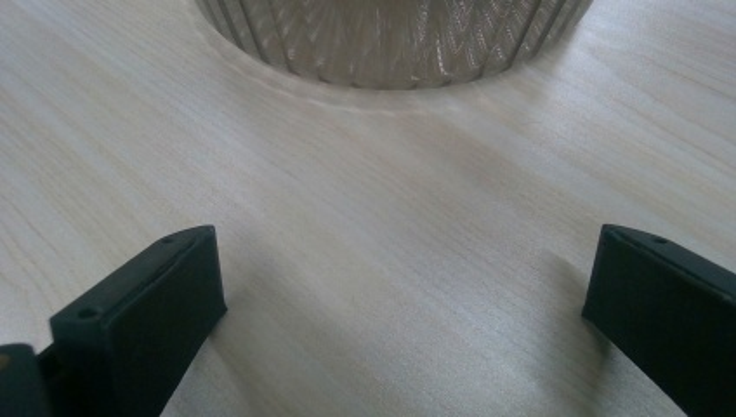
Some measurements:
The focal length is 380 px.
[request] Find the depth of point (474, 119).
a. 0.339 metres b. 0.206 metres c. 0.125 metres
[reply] c
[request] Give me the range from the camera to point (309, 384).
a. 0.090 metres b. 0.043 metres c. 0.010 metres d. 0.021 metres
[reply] a
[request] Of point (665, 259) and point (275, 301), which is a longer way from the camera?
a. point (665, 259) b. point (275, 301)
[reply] b
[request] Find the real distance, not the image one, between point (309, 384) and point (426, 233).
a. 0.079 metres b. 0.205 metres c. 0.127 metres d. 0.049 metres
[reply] d
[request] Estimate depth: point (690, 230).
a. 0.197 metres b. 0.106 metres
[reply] b
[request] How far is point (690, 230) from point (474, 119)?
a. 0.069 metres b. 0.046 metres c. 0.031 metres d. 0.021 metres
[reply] a
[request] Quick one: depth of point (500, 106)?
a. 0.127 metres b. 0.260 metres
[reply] a
